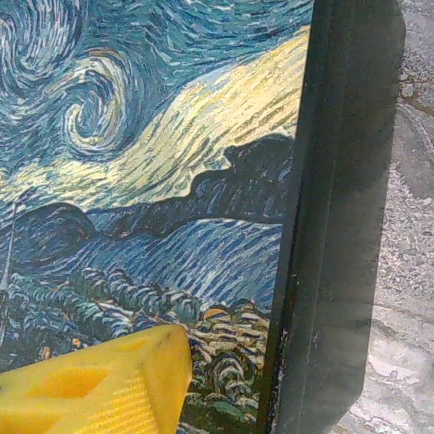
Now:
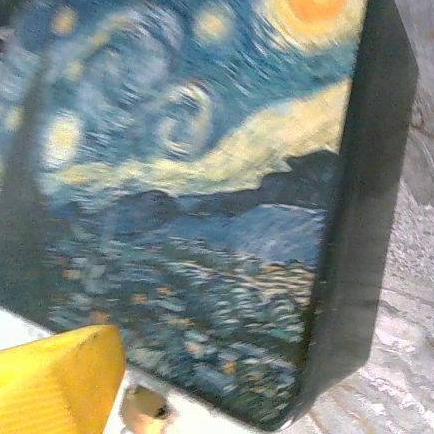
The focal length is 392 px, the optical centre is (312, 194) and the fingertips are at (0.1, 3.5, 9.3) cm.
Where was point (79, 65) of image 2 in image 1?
out of view
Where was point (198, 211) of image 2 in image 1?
[114, 231]
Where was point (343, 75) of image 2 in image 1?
[297, 21]
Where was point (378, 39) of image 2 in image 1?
out of view
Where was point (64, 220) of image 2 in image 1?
out of view
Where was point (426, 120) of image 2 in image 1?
[419, 90]
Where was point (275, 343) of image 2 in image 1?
[222, 423]
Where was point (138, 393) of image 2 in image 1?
out of view
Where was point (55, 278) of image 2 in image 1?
out of view
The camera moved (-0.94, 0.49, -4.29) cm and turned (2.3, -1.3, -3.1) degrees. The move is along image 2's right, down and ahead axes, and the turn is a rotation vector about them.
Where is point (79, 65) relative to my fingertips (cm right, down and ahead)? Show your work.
Match in image 1: out of view, so can't triangulate
Depth ≈ 20.4 cm
Right of the camera ≈ -12.3 cm
Down from the camera ≈ -6.8 cm
Offset = (right, down, depth) − fingertips = (-12.3, -6.8, 20.4) − (0.1, 3.5, 9.3) = (-12.4, -10.3, 11.1) cm
Is that point where the fingertips would close? no
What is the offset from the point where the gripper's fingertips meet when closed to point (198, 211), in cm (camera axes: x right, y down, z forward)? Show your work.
Match in image 1: (114, 231)
Lens distortion: small
Without the rotation = (114, 231) rotated by (-2.3, 1.3, 3.1) degrees = (122, 236)
Parallax in x = 122 − 198 = -76 px
Pixels from centre = 122 − 312 = -190 px
Depth = (focal length × move right − pixels from centre × move ahead) / parallax = (392 × (-0.94) − (-190) × (-4.29)) / (-76) = (-368.48 − 815.1) / (-76) = -1183.58 / (-76) = 15.6 cm
Right of the camera = (x − centre x) × depth / focal length = (198 − 312) × 15.6 / 392 = -4.5 cm
Down from the camera = (y − centre y) × depth / focal length = (211 − 194) × 15.6 / 392 = 0.7 cm
Offset = (right, down, depth) − fingertips = (-4.5, 0.7, 15.6) − (0.1, 3.5, 9.3) = (-4.6, -2.8, 6.3) cm
Is that point where the fingertips would close? no
